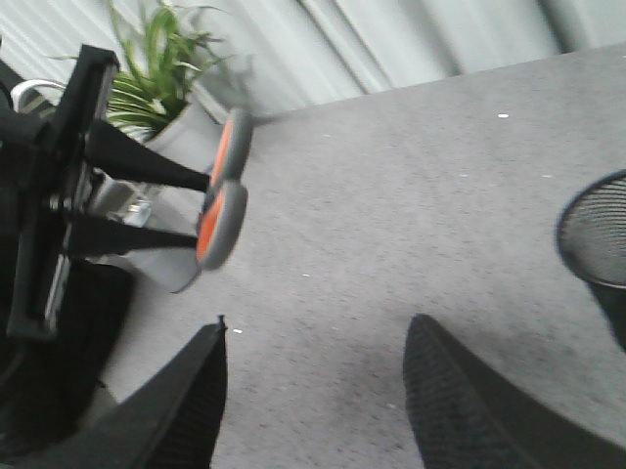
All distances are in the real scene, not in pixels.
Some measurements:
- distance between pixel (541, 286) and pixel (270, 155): 654 mm
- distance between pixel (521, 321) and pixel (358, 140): 444 mm
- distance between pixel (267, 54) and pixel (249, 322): 563 mm
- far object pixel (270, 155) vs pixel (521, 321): pixel (270, 155)
